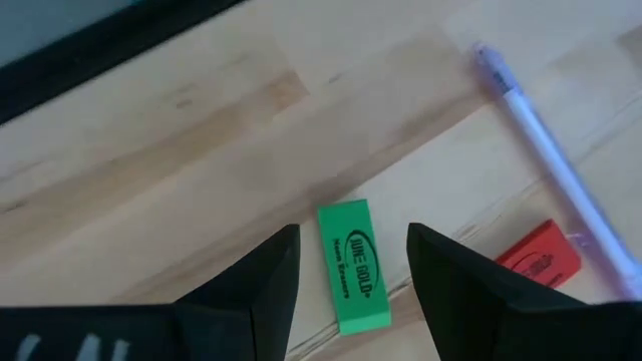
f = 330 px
Input: Not the length, the width: how wide is the green eraser at column 359, row 294? A rough figure will do. Spell it out.
Output: Two centimetres.
Input: Please, the length of the green eraser at column 359, row 294? A rough figure will do. Spell it out.
Output: Five centimetres.
Input: Give the depth of the red eraser at column 543, row 257 relative to the camera. A rough figure will do. Spell it out.
Output: Thirteen centimetres.
